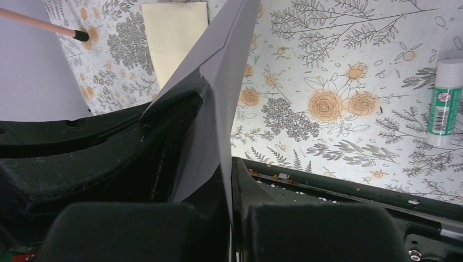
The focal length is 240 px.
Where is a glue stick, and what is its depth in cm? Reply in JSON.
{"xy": [449, 73], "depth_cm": 20.5}
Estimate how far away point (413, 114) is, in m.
0.249
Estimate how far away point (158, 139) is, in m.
0.129
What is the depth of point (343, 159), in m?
0.316
